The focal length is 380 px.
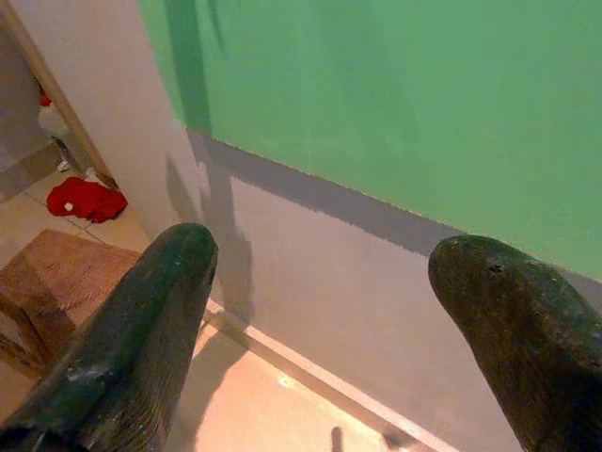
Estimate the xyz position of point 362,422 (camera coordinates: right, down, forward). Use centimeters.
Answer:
(12.6, 39.6, 73.8)

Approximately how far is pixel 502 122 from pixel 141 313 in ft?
0.712

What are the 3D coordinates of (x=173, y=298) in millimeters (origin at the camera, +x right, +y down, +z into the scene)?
(-24, 15, 72)

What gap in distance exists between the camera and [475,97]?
0.212 meters

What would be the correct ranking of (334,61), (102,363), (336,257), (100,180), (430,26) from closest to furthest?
(102,363), (430,26), (334,61), (336,257), (100,180)

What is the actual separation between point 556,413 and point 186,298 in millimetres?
69

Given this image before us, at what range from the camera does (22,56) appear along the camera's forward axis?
3.516 feet

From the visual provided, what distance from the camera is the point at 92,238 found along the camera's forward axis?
3.483 ft

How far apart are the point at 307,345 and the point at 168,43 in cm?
53.9

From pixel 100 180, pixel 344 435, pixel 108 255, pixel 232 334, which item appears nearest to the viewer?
pixel 344 435

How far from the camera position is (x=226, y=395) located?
31.92 inches

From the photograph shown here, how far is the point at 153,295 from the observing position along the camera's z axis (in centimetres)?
6.8

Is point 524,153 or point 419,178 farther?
point 419,178

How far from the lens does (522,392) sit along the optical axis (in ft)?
0.224

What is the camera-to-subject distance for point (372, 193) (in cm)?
30.3

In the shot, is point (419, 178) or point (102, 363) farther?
point (419, 178)

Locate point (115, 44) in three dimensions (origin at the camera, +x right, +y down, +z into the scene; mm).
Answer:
(-199, -191, 410)

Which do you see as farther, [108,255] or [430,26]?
[108,255]

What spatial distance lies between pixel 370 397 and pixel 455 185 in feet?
1.786

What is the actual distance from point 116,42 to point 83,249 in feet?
2.592

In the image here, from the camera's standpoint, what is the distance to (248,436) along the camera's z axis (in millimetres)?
756

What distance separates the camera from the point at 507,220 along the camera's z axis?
0.814 ft
